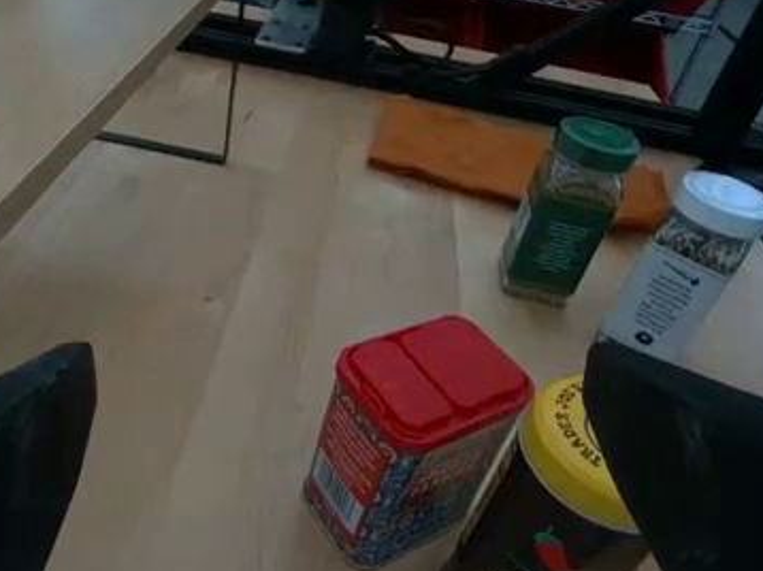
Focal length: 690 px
If the small white-lidded jar at column 725, row 211 were put where the yellow-lidded jar at column 548, row 552 is and the yellow-lidded jar at column 548, row 552 where the small white-lidded jar at column 725, row 211 is, would the yellow-lidded jar at column 548, row 552 be moving toward the camera?
Options: no | yes
-> no
Moving rightward in the image from the small white-lidded jar at column 725, row 211, is the gripper heading toward or away from the green-lidded spice jar at column 572, row 199?
Options: away from | toward
-> away from
Suppose someone exchanges the positions of the yellow-lidded jar at column 548, row 552 and the small white-lidded jar at column 725, row 211; where would the small white-lidded jar at column 725, row 211 sit relative to the yellow-lidded jar at column 548, row 552 in the photo, right or left?
Options: right | left
-> left
Which wording, closer to or farther from, turns 'the yellow-lidded jar at column 548, row 552 is ___ the lens than the green-lidded spice jar at column 572, row 199' into an incorrect statement?
Options: closer to | farther from
-> farther from
Suppose someone nudged the yellow-lidded jar at column 548, row 552 farther from the gripper. In the camera's view, would it shift right or left?
Options: right | left
-> right
Measuring distance in pixels from the image's bottom edge, which of the yellow-lidded jar at column 548, row 552 or the green-lidded spice jar at column 572, row 199 is farther?
Options: the green-lidded spice jar | the yellow-lidded jar
-> the green-lidded spice jar
